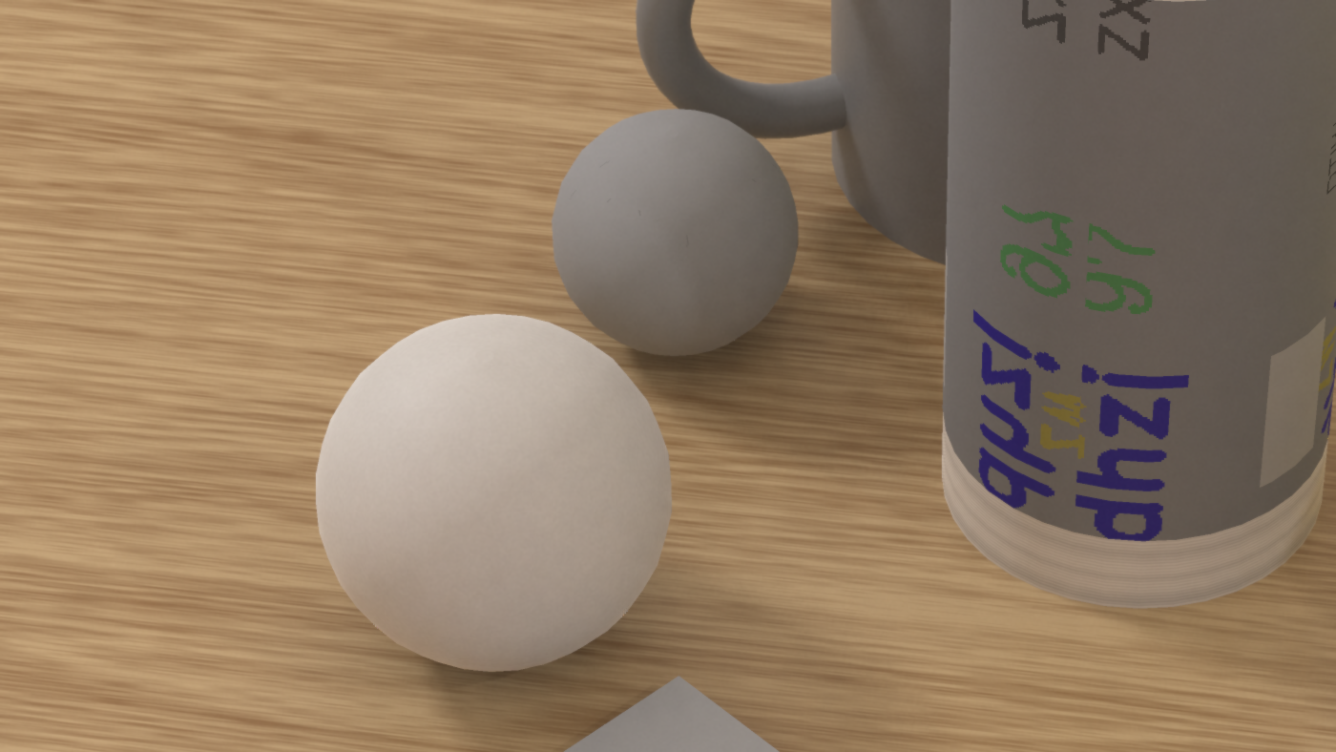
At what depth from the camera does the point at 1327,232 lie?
657mm

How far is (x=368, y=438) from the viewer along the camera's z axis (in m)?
0.655

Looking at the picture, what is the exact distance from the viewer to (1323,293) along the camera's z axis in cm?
66.5

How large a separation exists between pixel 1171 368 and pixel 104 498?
0.185m

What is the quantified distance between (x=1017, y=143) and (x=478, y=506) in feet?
0.324

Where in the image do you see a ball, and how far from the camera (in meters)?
(675,232), 0.714 meters

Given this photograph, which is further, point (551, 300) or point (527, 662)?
point (551, 300)

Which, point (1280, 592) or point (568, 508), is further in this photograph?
point (1280, 592)

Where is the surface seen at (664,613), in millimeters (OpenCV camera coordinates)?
(-1, 39, 693)

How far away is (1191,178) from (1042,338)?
0.136 feet

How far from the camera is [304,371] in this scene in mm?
742

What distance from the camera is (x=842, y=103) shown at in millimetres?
762

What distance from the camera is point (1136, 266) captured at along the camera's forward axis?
64.5cm

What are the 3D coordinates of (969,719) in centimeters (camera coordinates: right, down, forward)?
(4.8, 5.5, 67.3)

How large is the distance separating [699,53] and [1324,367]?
0.136m

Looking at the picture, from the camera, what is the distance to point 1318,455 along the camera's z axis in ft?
2.274

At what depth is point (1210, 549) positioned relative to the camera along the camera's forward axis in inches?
26.96

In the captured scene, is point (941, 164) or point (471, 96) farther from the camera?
point (471, 96)
